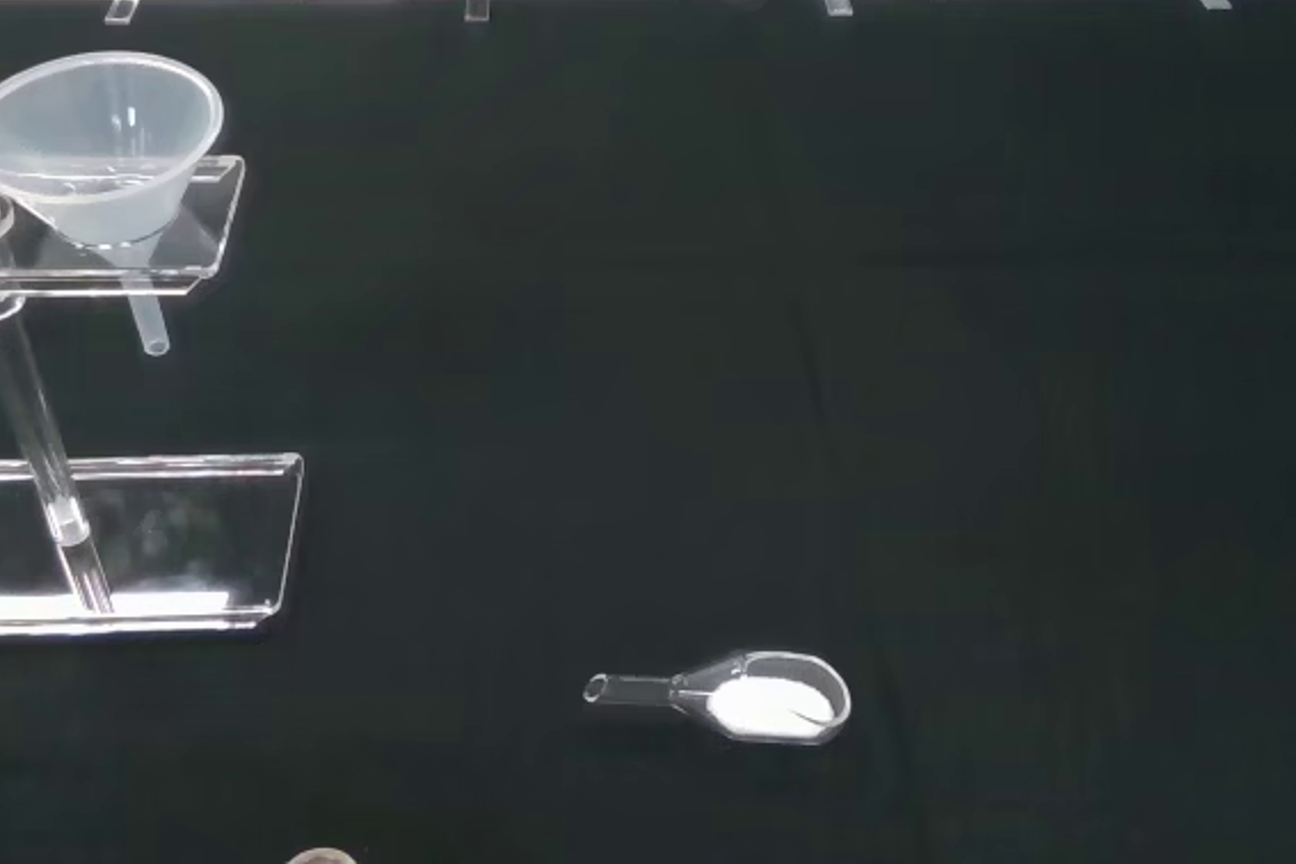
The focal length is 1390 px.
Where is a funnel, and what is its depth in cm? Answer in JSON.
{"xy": [92, 145], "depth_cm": 52.6}
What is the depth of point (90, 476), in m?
0.670
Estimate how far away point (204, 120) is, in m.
0.506
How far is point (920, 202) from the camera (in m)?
0.845
